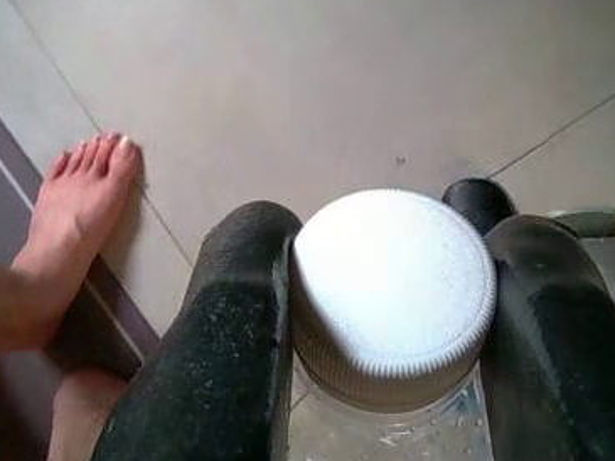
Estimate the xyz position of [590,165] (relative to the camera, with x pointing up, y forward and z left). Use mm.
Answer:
(58, 596, -255)

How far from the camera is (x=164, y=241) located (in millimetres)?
704

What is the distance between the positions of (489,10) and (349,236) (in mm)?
562

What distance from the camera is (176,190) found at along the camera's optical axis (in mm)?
691

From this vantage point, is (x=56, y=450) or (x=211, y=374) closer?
(x=211, y=374)

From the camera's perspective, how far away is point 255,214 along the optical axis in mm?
95

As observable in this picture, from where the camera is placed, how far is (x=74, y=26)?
0.682 metres

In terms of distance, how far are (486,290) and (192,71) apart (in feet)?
2.023

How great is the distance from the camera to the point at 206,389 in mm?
60

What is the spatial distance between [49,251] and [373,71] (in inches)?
13.56

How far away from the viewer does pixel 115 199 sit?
66.4 cm

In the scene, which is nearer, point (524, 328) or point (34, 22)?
point (524, 328)

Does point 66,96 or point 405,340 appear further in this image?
point 66,96

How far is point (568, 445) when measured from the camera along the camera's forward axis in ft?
0.200

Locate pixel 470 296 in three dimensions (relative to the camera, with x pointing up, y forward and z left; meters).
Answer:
(-0.008, 0.083, -0.020)

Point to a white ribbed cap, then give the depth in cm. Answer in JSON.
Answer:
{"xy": [393, 295], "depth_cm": 8.3}

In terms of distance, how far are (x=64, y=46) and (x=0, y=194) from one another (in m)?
0.174

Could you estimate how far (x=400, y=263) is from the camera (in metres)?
0.087
